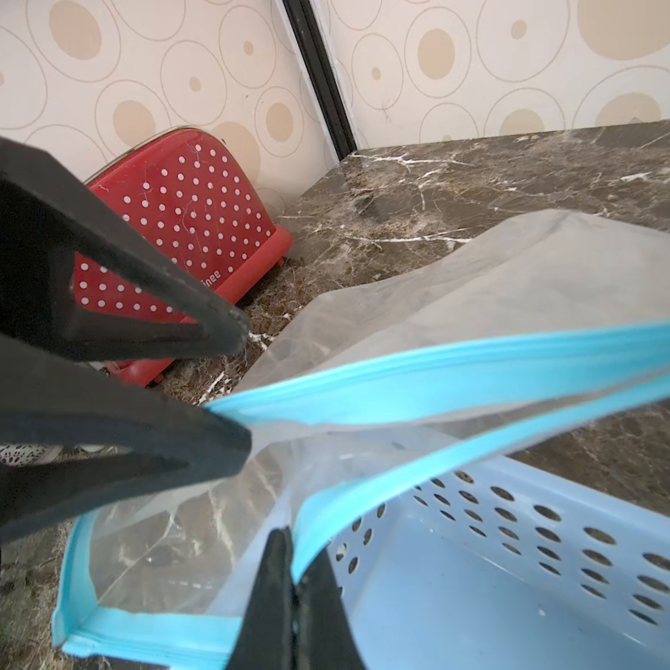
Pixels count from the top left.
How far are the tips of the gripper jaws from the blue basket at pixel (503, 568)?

143 mm

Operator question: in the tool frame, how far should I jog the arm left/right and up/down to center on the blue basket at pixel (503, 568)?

right: 100 mm and down: 88 mm

